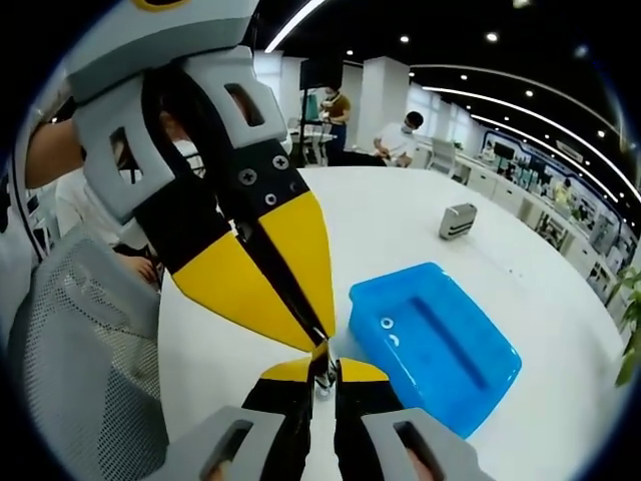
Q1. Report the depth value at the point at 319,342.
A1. From the lens, the point at 319,342 is about 3 inches away.

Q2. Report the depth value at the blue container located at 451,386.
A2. From the lens, the blue container located at 451,386 is about 6 inches away.

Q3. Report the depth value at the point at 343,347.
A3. From the lens, the point at 343,347 is about 8 inches away.

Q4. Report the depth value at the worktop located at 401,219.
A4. From the lens, the worktop located at 401,219 is about 17 inches away.

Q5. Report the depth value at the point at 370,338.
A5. From the lens, the point at 370,338 is about 7 inches away.

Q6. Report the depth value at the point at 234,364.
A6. From the lens, the point at 234,364 is about 7 inches away.

